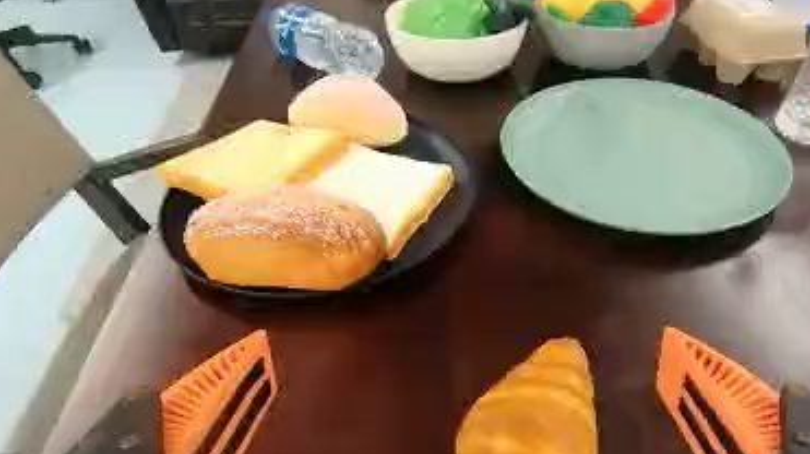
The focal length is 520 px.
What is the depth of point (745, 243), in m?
0.401
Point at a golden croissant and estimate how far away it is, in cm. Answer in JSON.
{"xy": [525, 441], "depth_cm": 23.9}
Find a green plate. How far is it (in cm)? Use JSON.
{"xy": [632, 156], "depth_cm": 48.5}
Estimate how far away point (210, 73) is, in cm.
225.0
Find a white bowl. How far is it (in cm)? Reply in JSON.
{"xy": [453, 60], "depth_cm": 56.3}
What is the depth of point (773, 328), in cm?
34.1
